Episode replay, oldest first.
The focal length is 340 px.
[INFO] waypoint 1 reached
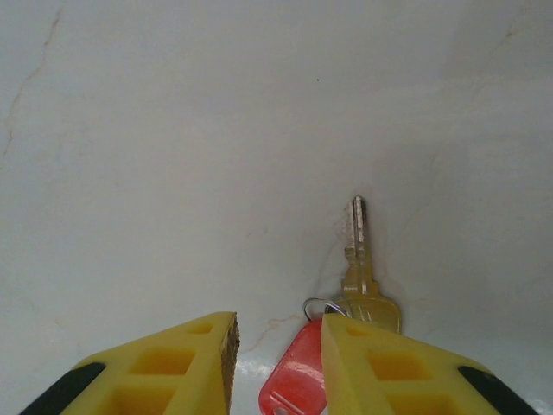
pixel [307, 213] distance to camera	12.0 cm
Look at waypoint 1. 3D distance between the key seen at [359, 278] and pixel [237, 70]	8.6 cm
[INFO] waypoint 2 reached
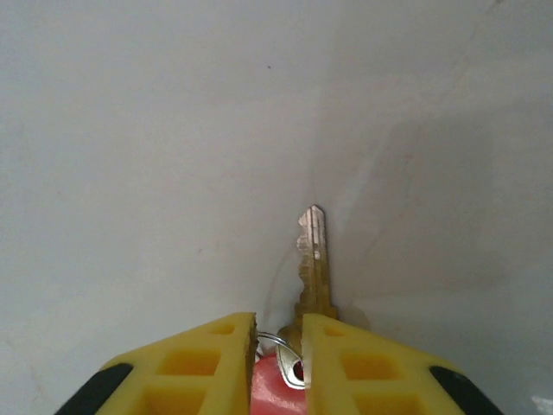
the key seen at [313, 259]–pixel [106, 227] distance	7.9 cm
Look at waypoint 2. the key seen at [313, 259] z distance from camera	9.6 cm
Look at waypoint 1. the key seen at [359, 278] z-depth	11.4 cm
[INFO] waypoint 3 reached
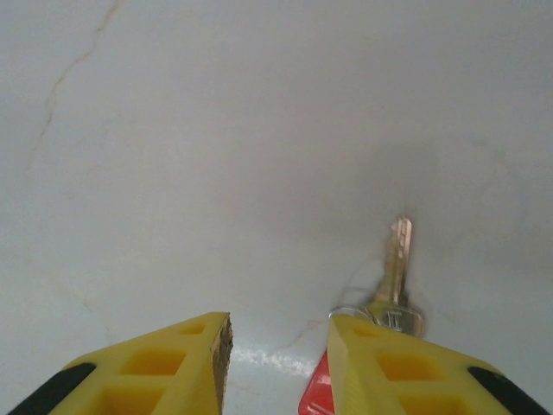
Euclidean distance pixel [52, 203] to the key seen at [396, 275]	17.3 cm
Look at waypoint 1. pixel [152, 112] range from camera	14.0 cm
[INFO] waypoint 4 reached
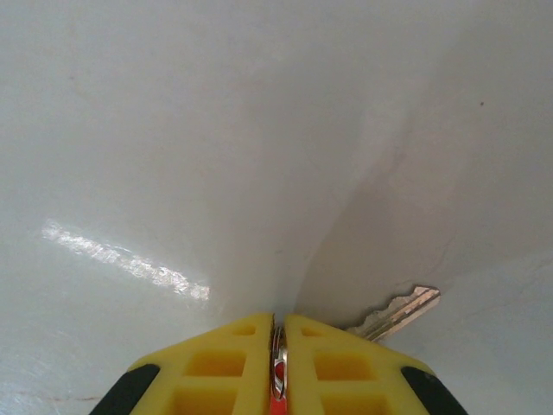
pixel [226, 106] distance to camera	8.2 cm
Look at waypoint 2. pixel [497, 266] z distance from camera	8.0 cm
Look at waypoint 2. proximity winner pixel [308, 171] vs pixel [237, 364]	Pixel [237, 364]
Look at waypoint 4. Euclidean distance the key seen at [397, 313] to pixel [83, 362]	9.7 cm
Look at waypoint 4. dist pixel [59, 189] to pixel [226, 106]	5.1 cm
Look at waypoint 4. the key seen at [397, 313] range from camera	9.4 cm
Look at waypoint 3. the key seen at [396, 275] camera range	12.6 cm
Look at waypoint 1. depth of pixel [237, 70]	12.4 cm
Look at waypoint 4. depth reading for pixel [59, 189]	9.1 cm
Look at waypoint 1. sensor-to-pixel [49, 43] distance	15.8 cm
